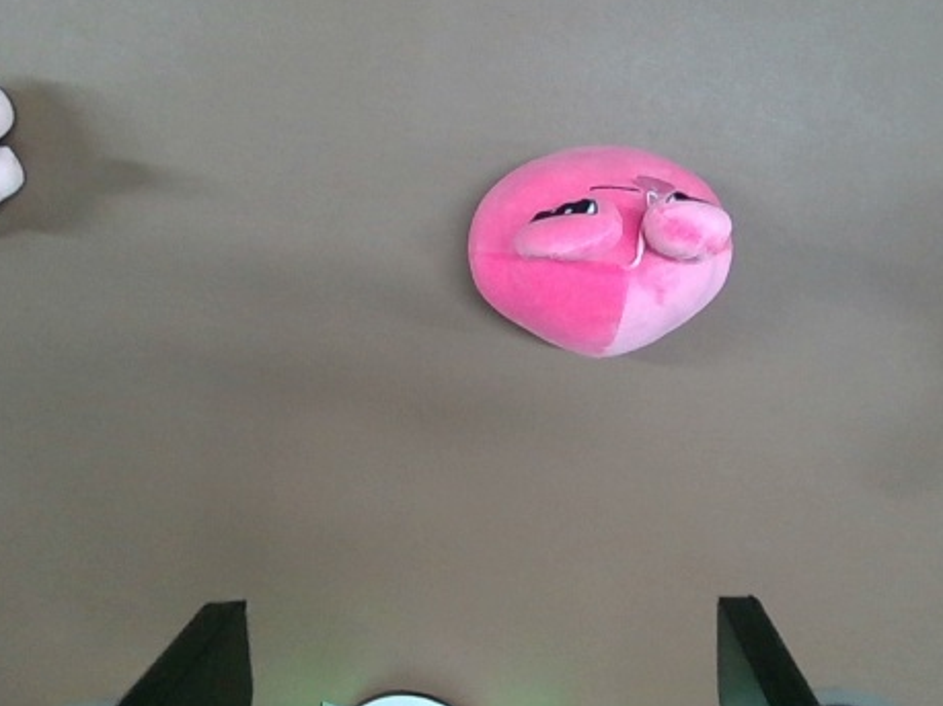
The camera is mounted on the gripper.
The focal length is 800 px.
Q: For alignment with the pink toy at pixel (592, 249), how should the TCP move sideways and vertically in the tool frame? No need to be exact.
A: right: 5 cm, up: 7 cm
